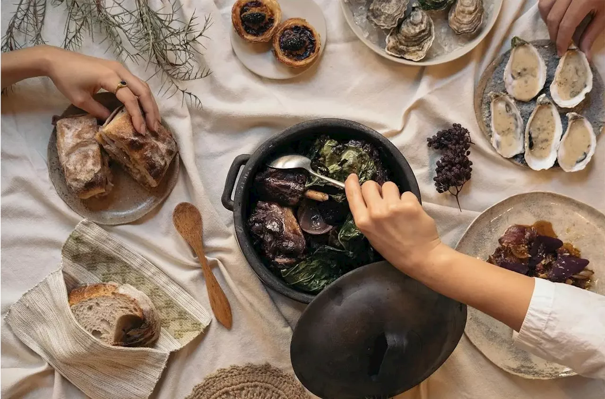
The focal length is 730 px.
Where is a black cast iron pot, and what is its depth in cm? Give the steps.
Pixel: (299, 144)
Opposite edges: (236, 226), (375, 131)
Size in pixels = sqrt((375 - 236)^2 + (226 - 131)^2) = 168 px
Physical size: about 21.5 cm
Distance from the camera = focal length * physical size / size in pixels = 730 * 21.5 / 168 = 93.4 cm
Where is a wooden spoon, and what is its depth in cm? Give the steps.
Pixel: (194, 239)
Opposite edges: (181, 202), (229, 328)
Size in pixels = sqrt((229 - 181)^2 + (328 - 202)^2) = 135 px
Physical size: about 18.9 cm
Distance from the camera = focal length * physical size / size in pixels = 730 * 18.9 / 135 = 102.2 cm
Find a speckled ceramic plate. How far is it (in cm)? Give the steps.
Pixel: (123, 187)
Opposite edges: (48, 143), (152, 209)
Size in pixels = sqrt((152 - 48)^2 + (209 - 143)^2) = 123 px
Physical size: about 17.3 cm
Distance from the camera = focal length * physical size / size in pixels = 730 * 17.3 / 123 = 102.7 cm
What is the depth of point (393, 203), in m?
0.826
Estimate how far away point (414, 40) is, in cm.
102.6
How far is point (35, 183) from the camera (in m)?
1.030
